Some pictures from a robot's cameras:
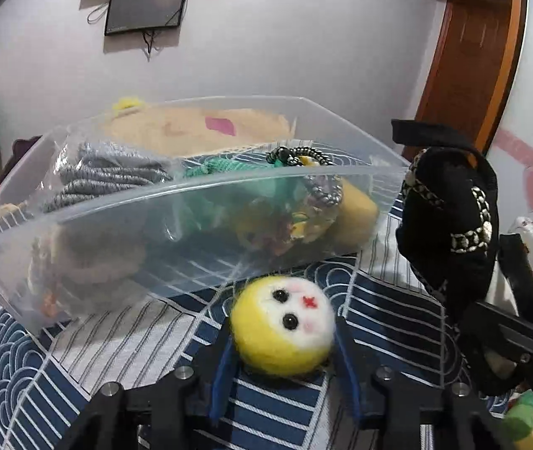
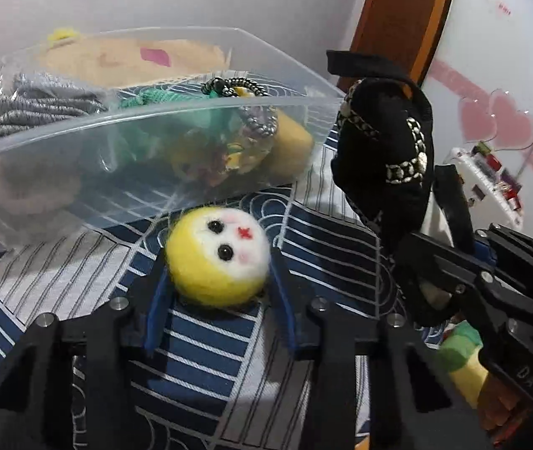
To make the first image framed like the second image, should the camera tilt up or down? down
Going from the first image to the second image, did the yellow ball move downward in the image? no
